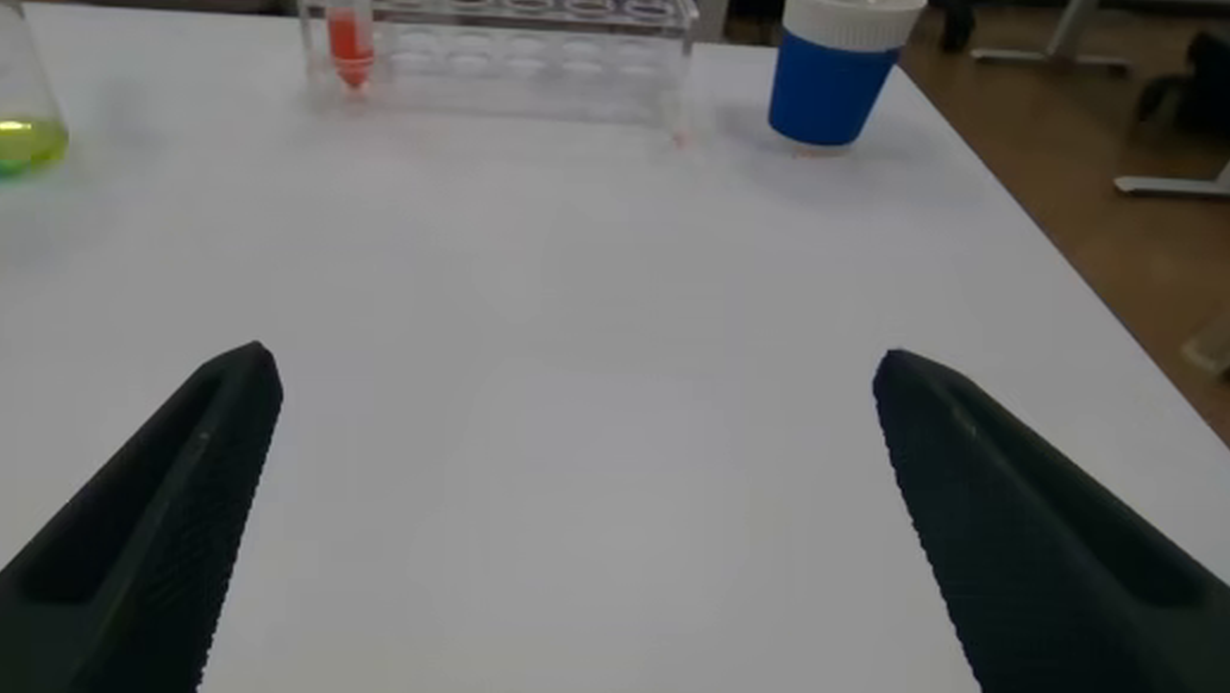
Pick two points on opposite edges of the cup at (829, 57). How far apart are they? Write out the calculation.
Actual span ≈ 6.4 cm
Edge pixels: (780, 50), (891, 66)
Span in pixels = sqrt((891 - 780)^2 + (66 - 50)^2) = 112 px
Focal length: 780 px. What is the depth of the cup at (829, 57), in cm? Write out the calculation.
Distance = focal length * actual span / span in pixels = 780 * 6.4 / 112 = 44.6 cm
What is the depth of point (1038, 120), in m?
2.341
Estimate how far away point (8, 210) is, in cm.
40.4
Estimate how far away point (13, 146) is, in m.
0.416
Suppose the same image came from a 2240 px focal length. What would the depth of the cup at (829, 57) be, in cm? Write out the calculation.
Distance = focal length * actual span / span in pixels = 2240 * 6.4 / 112 = 128.0 cm
